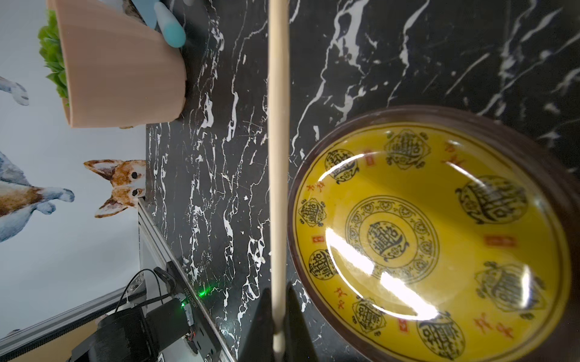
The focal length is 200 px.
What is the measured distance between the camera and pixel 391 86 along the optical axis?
0.12 m

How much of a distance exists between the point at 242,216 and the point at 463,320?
0.20 m

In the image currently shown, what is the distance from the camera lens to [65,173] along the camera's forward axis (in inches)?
16.16

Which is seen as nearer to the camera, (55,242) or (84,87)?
(84,87)

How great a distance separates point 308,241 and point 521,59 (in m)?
0.15

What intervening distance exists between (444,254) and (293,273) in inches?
4.83

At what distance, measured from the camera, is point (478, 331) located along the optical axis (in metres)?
0.10

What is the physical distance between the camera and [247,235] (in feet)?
0.79

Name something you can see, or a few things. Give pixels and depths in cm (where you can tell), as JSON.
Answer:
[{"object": "disposable chopsticks", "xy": [278, 141]}, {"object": "yellow plate", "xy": [392, 241], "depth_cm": 12.9}]

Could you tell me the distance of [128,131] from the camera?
454 mm

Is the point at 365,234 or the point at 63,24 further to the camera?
the point at 63,24

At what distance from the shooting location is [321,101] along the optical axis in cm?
15.3

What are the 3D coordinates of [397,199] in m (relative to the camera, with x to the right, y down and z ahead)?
(0.071, 0.009, 0.124)

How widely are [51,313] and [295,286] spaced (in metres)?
0.72

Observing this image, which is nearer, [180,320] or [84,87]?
[84,87]

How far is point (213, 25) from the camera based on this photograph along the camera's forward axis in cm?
22.8

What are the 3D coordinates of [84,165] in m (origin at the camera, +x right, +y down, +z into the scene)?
(-0.415, -0.036, 0.427)

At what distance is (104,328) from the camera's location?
0.29m
